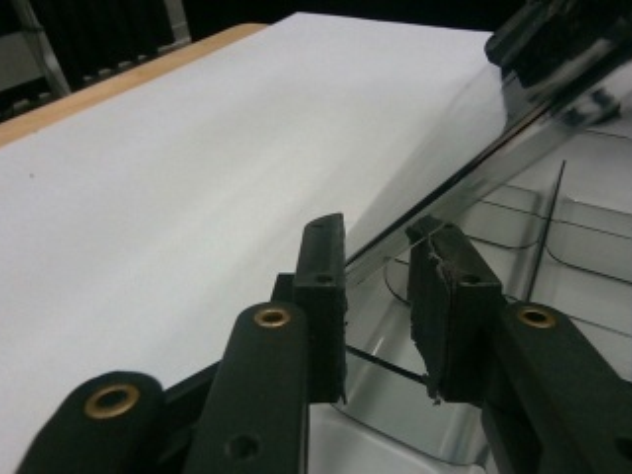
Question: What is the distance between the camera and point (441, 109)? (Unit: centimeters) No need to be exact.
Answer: 35 cm.

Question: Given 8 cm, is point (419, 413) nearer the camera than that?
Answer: Nope.

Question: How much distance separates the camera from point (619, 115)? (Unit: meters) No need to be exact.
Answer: 0.32 m.

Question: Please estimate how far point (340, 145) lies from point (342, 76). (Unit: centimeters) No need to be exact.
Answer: 14 cm.

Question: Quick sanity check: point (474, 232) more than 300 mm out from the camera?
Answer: Nope.

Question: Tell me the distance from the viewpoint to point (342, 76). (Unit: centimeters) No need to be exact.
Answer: 42 cm.

